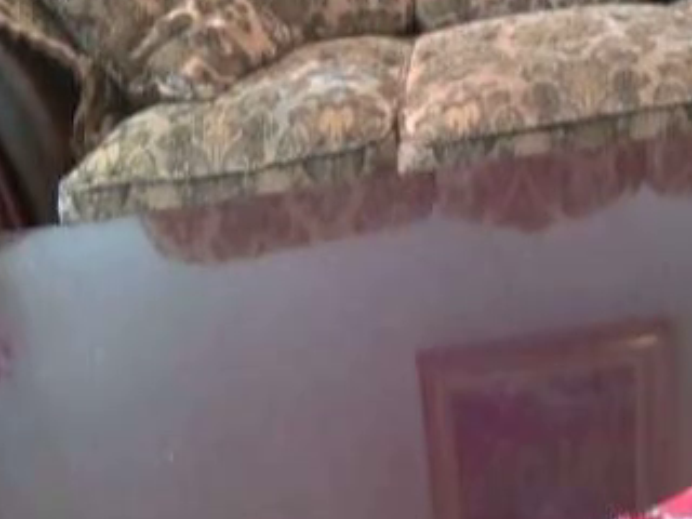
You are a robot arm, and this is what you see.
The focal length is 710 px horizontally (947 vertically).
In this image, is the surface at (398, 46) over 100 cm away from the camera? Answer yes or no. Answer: yes
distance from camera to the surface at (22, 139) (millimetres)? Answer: It's roughly 1198 mm from the lens.
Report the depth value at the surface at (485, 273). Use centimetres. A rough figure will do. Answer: 51 cm.
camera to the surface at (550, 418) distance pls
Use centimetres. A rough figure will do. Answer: Around 37 cm.
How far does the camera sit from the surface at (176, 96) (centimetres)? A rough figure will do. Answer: The depth is 126 cm.
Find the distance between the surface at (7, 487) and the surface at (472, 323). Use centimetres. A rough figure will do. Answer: Roughly 28 cm.
